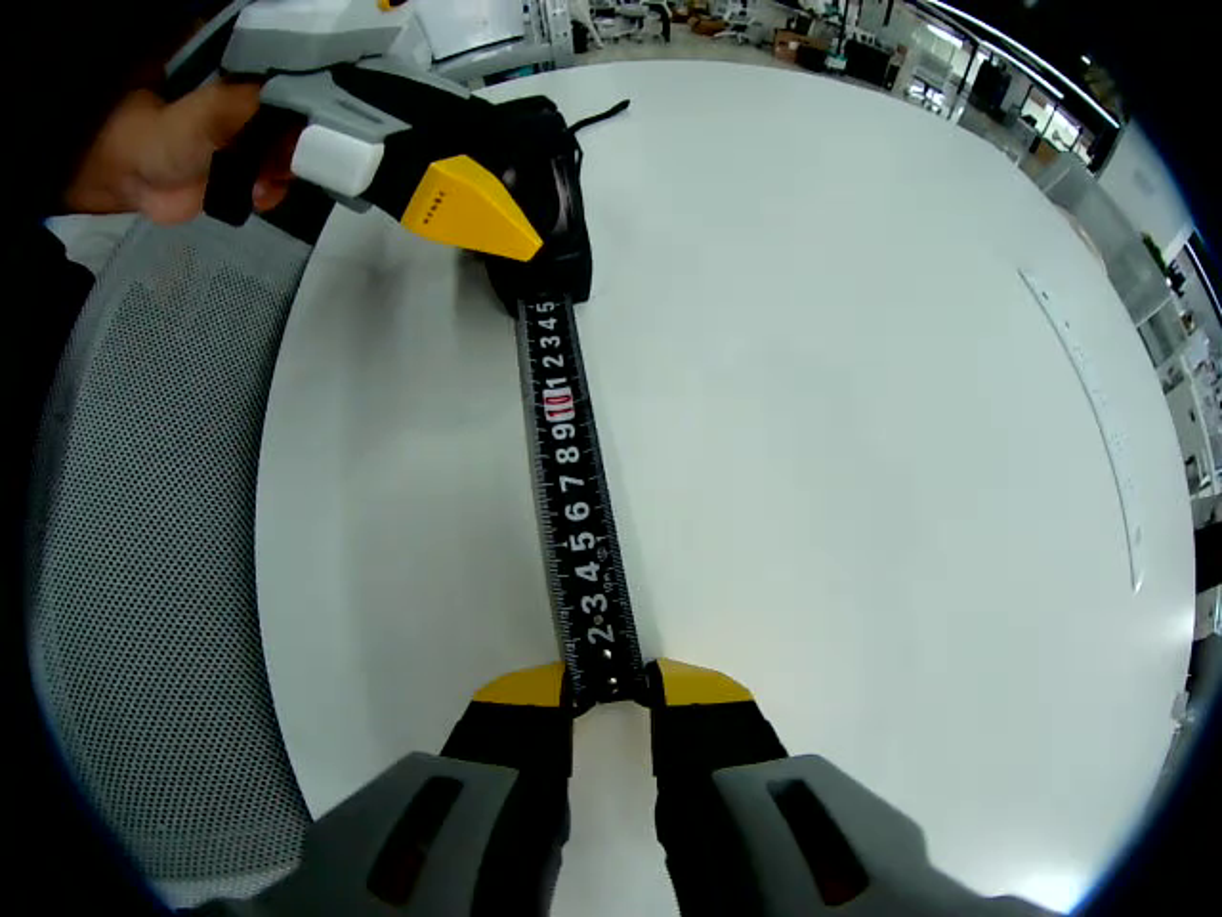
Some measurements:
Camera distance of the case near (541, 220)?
roughly 13 cm
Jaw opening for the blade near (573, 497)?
roughly 2 cm
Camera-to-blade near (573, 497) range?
roughly 13 cm
